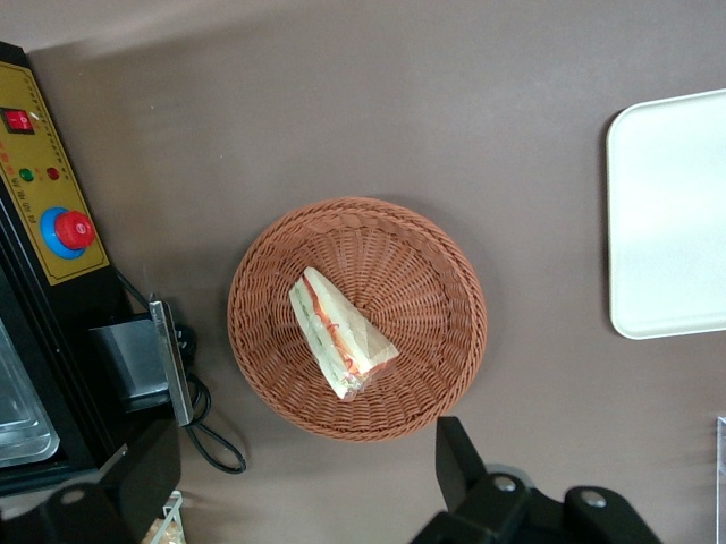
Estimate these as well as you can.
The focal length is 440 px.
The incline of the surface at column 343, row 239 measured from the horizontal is 4°.
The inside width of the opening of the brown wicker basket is 10.7 in.
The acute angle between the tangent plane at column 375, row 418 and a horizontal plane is 48°.
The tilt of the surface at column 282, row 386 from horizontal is 61°.
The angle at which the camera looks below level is 75°.
